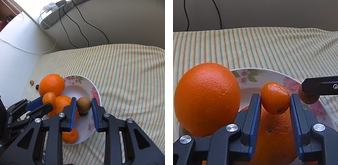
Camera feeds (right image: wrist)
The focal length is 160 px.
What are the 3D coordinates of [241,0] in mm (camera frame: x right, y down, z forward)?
(-48, -237, 404)

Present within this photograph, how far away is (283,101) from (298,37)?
254mm

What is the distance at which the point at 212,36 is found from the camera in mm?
283

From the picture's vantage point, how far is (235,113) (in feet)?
0.463

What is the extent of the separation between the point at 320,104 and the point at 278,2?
1.227 ft

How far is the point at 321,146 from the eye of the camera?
6.9cm

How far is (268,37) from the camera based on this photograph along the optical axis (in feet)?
1.017

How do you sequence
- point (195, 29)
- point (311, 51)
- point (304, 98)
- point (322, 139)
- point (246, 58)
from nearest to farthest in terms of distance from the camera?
point (322, 139) < point (304, 98) < point (246, 58) < point (311, 51) < point (195, 29)

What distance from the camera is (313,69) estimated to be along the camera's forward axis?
274 millimetres

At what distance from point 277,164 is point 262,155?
0.058 ft

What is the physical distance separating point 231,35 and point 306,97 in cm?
20.3

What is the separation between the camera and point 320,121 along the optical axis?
0.180 m

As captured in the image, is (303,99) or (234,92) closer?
(234,92)

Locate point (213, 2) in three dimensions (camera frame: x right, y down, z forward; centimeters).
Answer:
(-12.6, -22.2, 38.6)

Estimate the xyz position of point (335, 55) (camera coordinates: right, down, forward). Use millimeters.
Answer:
(180, -56, 311)

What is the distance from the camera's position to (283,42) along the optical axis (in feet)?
1.015

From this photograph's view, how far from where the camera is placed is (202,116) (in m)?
0.121

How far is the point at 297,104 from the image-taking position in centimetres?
10.4

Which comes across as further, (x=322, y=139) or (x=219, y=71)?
(x=219, y=71)

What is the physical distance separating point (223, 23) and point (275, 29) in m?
0.209

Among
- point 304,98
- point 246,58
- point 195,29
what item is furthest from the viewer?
point 195,29

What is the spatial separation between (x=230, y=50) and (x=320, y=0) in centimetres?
40.0

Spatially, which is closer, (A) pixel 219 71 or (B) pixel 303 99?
(A) pixel 219 71
